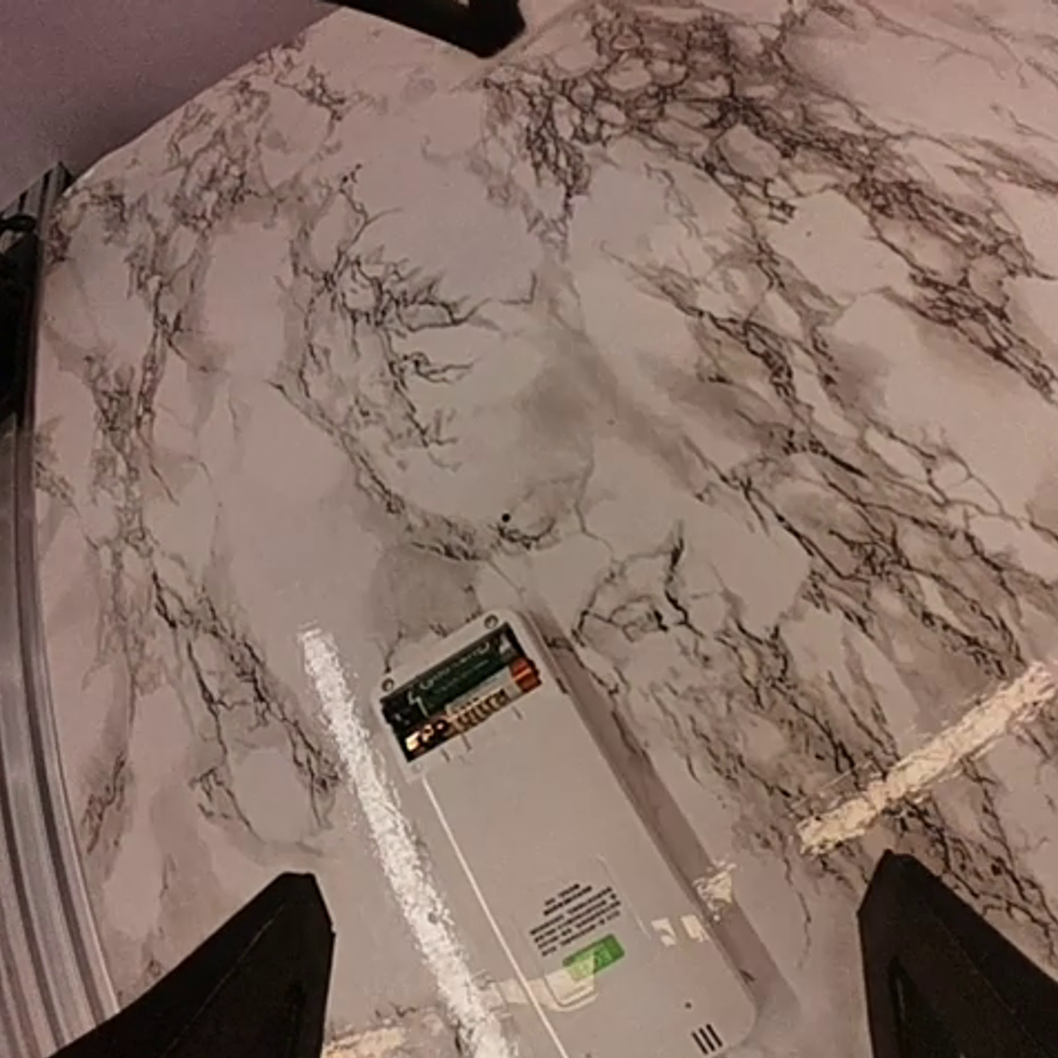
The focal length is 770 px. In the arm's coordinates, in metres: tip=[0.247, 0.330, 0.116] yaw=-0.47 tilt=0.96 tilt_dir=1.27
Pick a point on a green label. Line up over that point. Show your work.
Green label: pixel (601, 954)
Where the gripper would land: (674, 902)
Error right in the picture: about -0.018 m
Error up in the picture: about -0.013 m
Picture right, in the arm's axes = (cos(yaw), sin(yaw)) = (cos(-0.47), sin(-0.47)) = (0.892, -0.453)
Picture up, in the arm's axes = (-sin(yaw), cos(yaw)) = (0.453, 0.892)
Move = error right * picture right + error up * picture up = -0.018 * (0.892, -0.453) + (-0.013) * (0.453, 0.892) = (-0.022, -0.003) m
Target = tip + move = (0.247, 0.330) + (-0.022, -0.003) = (0.225, 0.327) m
Length of the move = sqrt((-0.022)^2 + (-0.003)^2) = 0.022 m
Lined up to begin with (within 0.02 m)? 0.022 >= 0.02, so no
